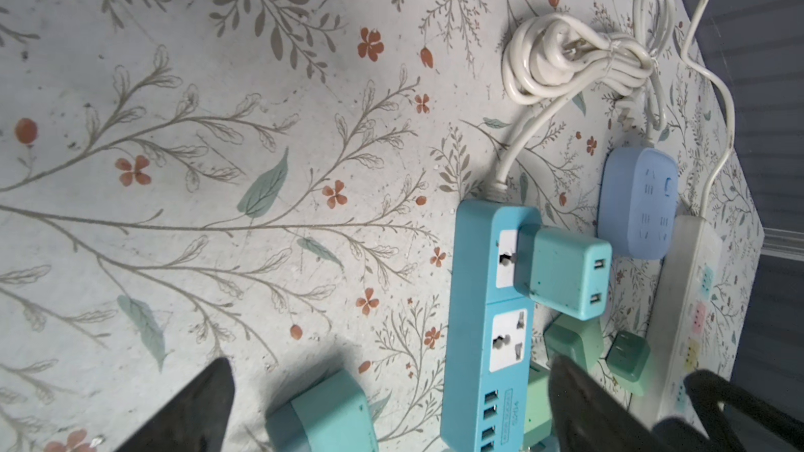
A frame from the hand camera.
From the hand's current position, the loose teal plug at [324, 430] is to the left.
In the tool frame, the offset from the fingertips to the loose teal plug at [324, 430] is 3.0 cm to the left, 8.3 cm down and 3.4 cm forward.
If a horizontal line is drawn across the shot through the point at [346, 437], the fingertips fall above it.
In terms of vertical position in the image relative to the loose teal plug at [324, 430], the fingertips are further up.
